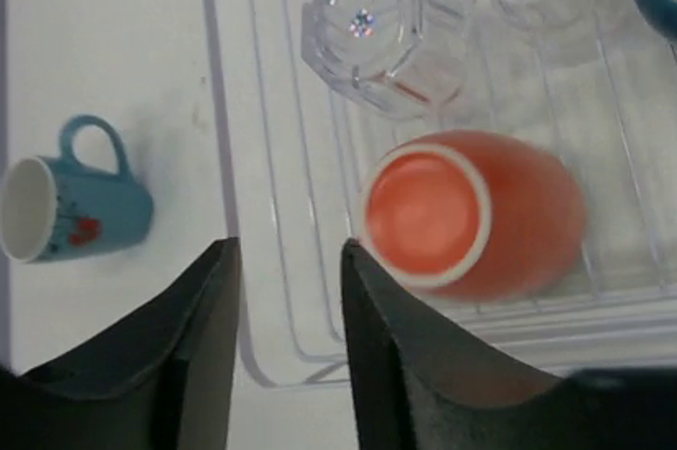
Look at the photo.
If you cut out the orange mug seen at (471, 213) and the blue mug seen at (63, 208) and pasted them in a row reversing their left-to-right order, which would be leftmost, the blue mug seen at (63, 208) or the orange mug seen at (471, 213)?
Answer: the orange mug
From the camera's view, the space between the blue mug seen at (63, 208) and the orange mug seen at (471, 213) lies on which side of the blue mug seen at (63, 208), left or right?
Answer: right
